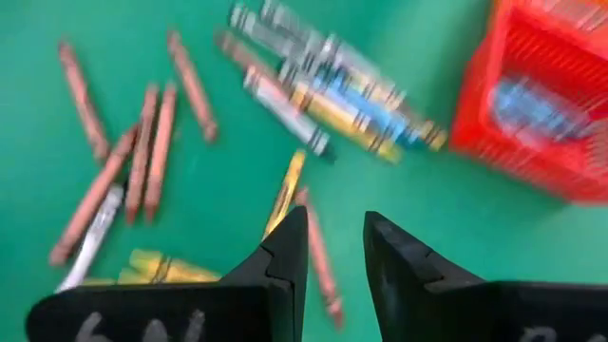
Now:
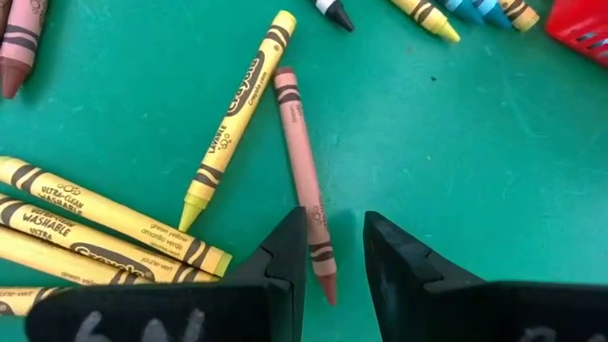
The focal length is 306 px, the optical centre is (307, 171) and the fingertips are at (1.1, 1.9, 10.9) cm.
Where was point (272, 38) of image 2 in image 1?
[291, 172]
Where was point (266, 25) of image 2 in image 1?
[285, 167]
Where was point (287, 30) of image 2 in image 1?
[299, 167]
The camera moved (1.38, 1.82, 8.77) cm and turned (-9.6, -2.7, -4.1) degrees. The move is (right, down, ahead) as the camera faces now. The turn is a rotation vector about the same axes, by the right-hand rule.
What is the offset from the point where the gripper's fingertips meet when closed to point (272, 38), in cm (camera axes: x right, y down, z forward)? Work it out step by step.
Match in image 1: (291, 172)
Lens distortion: small
Without the rotation = (291, 172) rotated by (9.6, 2.7, 4.1) degrees = (307, 120)
Shift in y = 120 − 38 = 82 px
Pixels from centre = 120 − 171 = -51 px
Depth = (focal length × move down − pixels from centre × move ahead) ÷ shift = (306 × 1.82 − (-51) × 8.77) ÷ 82 = (556.92 − (-447.27)) ÷ 82 = 1004.19 ÷ 82 = 12.2 cm
Right of the camera = (x − centre x) × depth ÷ focal length = (272 − 307) × 12.2 ÷ 306 = -1.4 cm
Down from the camera = (y − centre y) × depth ÷ focal length = (38 − 171) × 12.2 ÷ 306 = -5.3 cm
From the fingertips = (right, down, depth) − fingertips = (-1.4, -5.3, 12.2) − (1.1, 1.9, 10.9) = (-2.5, -7.2, 1.3) cm
Between the fingers? no
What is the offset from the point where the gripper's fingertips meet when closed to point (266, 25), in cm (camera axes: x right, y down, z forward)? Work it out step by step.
Match in image 1: (285, 167)
Lens distortion: small
Without the rotation = (285, 167) rotated by (9.6, 2.7, 4.1) degrees = (301, 114)
Shift in y = 114 − 25 = 89 px
Pixels from centre = 114 − 171 = -57 px
Depth = (focal length × move down − pixels from centre × move ahead) ÷ shift = (306 × 1.82 − (-57) × 8.77) ÷ 89 = (556.92 − (-499.89)) ÷ 89 = 1056.81 ÷ 89 = 11.9 cm
Right of the camera = (x − centre x) × depth ÷ focal length = (266 − 307) × 11.9 ÷ 306 = -1.6 cm
Down from the camera = (y − centre y) × depth ÷ focal length = (25 − 171) × 11.9 ÷ 306 = -5.7 cm
From the fingertips = (right, down, depth) − fingertips = (-1.6, -5.7, 11.9) − (1.1, 1.9, 10.9) = (-2.7, -7.6, 1.0) cm
Between the fingers? no
